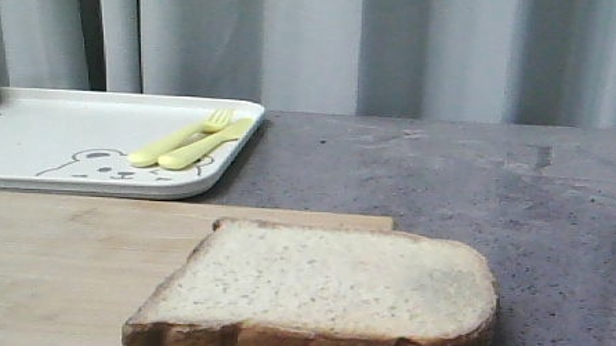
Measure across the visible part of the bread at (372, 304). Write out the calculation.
Real span: about 13.4 cm
Edge pixels: (157, 290), (494, 312)
Span in the image = sqrt((494 - 157)^2 + (312 - 290)^2) = 338 px
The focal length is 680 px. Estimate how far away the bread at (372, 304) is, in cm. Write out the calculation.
Depth = focal length * real span / span in the image = 680 * 13.4 / 338 = 27.0 cm
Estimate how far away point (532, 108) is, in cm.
74.5
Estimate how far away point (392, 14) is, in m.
0.708
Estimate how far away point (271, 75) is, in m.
0.754
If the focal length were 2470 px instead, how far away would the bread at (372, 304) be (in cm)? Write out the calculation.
Depth = focal length * real span / span in the image = 2470 * 13.4 / 338 = 97.9 cm
